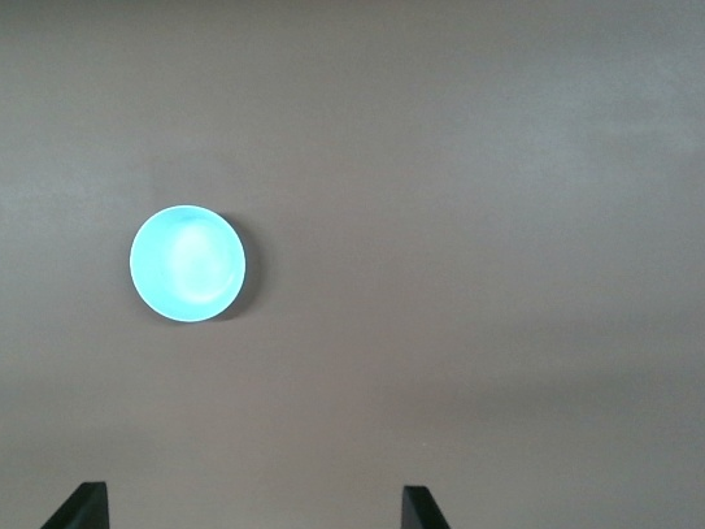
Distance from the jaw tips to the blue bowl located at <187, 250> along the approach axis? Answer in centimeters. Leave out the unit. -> 40.6
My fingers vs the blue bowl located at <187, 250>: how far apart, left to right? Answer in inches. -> 4.0 to the left
